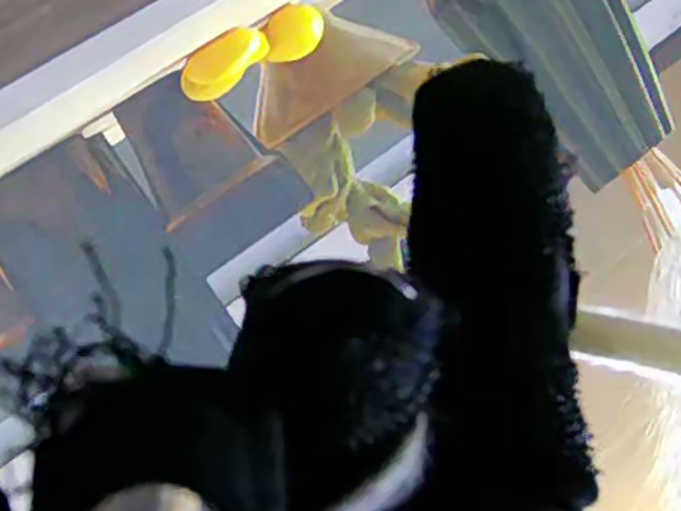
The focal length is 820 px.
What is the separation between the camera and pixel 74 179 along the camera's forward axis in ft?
1.336

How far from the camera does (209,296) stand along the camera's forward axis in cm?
43.5

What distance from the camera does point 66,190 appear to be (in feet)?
1.332

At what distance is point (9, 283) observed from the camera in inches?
15.49

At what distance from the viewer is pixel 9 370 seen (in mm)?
392

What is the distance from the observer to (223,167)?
441 mm

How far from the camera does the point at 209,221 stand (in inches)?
17.23

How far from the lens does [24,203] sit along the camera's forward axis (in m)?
0.397
